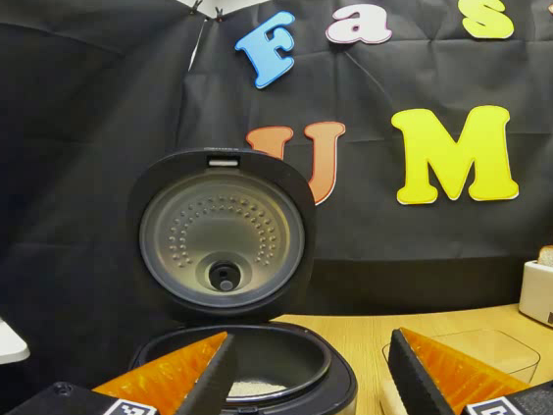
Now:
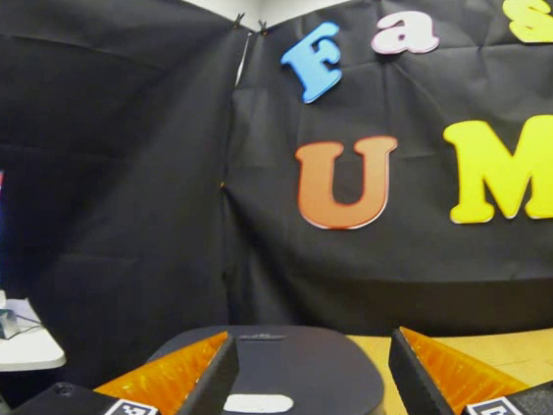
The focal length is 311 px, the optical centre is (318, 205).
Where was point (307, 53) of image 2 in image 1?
[261, 40]
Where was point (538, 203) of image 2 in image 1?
[481, 187]
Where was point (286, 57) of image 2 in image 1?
[240, 44]
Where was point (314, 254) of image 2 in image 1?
hidden
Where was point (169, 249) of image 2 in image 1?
[121, 235]
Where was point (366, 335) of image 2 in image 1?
[323, 314]
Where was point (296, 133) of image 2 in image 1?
[247, 118]
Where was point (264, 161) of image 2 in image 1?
[215, 144]
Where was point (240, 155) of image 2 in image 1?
[190, 140]
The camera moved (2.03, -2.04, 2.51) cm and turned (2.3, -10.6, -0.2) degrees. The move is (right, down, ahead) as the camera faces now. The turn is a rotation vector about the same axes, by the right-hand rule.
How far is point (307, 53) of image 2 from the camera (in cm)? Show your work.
Same point in image 1: (261, 40)
Lens distortion: too large to triangulate
Depth ≈ 104.5 cm
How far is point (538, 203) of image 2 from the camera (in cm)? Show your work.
Same point in image 1: (481, 187)
Lens distortion: too large to triangulate
Depth ≈ 61.4 cm
